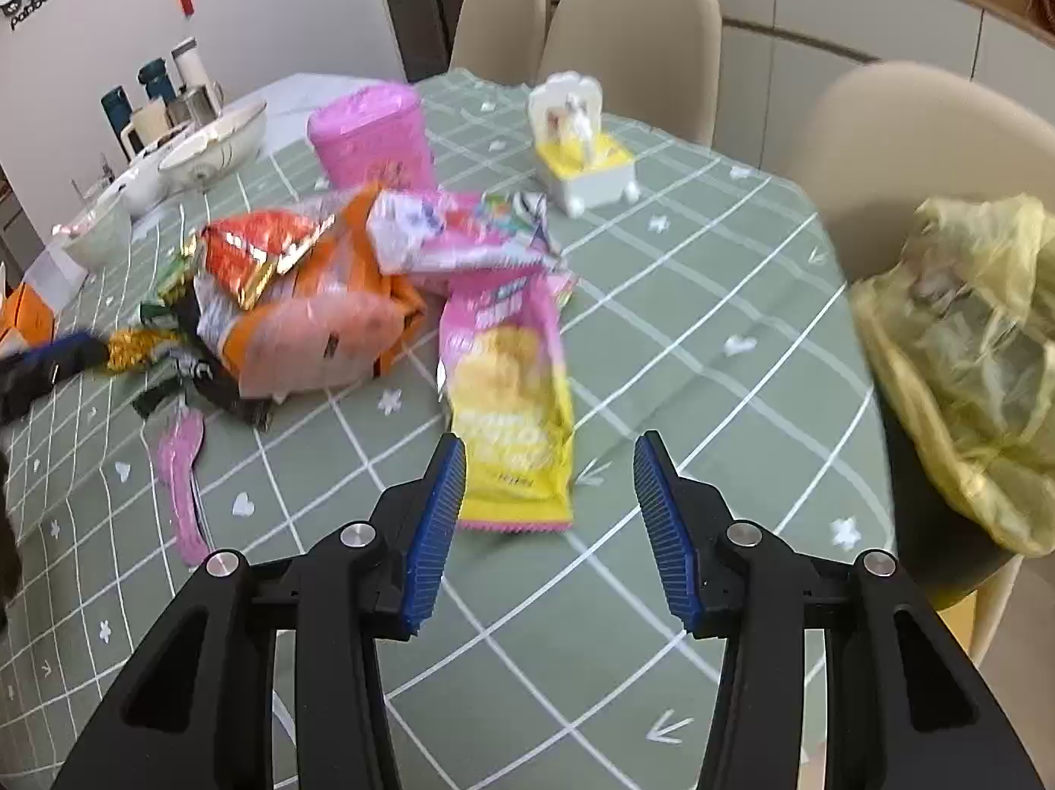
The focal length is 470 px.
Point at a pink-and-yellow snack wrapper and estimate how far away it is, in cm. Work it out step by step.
Location: (503, 354)
Endpoints: (450, 412), (570, 398)
Size in pixels = sqrt((570 - 450)**2 + (412 - 398)**2) = 121 px
True size ~ 5.3 cm
Depth = focal length * true size / size in pixels = 470 * 5.3 / 121 = 20.6 cm
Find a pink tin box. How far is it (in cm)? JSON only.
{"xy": [363, 138], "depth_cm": 27.5}
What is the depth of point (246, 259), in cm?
21.4
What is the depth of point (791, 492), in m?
0.165
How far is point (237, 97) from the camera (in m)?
1.435
